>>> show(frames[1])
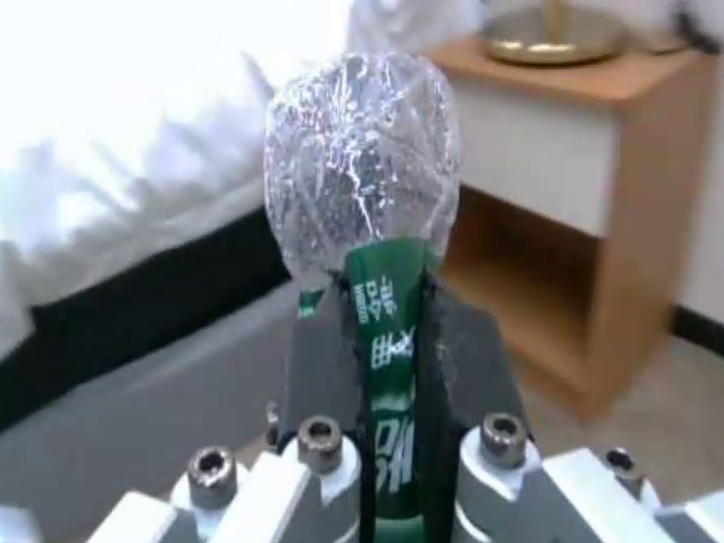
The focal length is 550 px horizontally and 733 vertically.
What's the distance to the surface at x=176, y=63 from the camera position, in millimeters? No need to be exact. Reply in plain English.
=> It's roughly 775 mm from the lens.
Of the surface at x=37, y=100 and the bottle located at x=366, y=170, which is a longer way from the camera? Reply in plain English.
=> The surface at x=37, y=100, it's more distant.
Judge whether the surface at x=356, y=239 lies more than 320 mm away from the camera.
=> no
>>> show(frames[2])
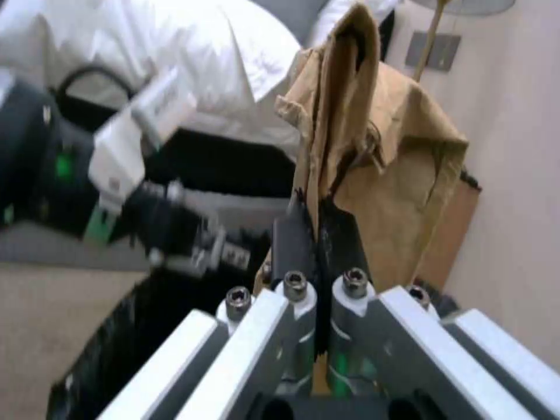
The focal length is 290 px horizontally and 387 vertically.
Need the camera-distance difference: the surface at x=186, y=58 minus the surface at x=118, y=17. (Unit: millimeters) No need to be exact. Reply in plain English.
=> Approximately 93 mm.
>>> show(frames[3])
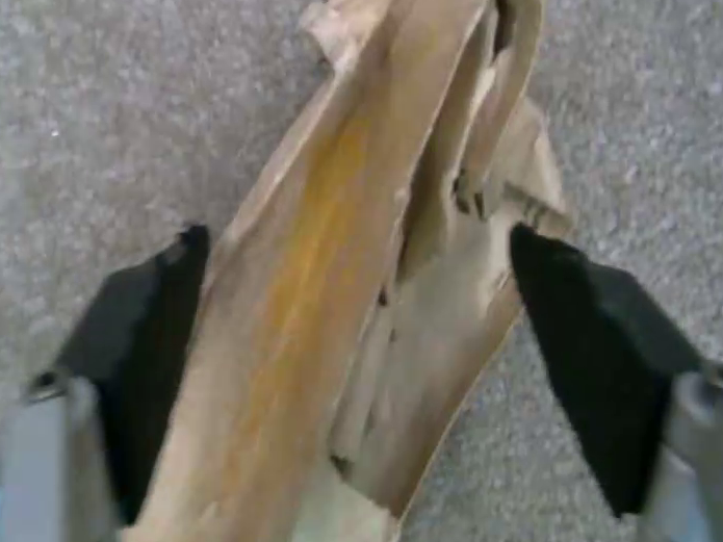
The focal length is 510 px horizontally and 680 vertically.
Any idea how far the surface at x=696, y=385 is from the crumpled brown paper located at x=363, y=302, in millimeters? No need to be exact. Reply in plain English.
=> 58 mm
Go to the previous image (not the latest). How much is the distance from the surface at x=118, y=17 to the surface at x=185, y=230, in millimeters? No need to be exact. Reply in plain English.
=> roughly 568 mm
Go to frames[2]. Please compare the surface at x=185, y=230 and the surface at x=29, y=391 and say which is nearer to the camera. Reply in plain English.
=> Looks like the surface at x=185, y=230.
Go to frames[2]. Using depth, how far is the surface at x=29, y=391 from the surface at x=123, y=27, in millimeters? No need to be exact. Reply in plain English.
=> That's roughly 532 mm.
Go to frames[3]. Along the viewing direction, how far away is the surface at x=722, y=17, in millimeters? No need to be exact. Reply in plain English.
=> Looks like 165 mm.
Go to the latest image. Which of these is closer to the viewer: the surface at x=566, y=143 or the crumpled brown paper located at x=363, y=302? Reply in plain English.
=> The crumpled brown paper located at x=363, y=302.
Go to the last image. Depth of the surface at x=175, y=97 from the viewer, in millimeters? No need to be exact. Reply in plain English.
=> Around 159 mm.
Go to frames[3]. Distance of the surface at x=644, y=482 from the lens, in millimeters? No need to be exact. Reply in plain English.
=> The camera is 89 mm from the surface at x=644, y=482.
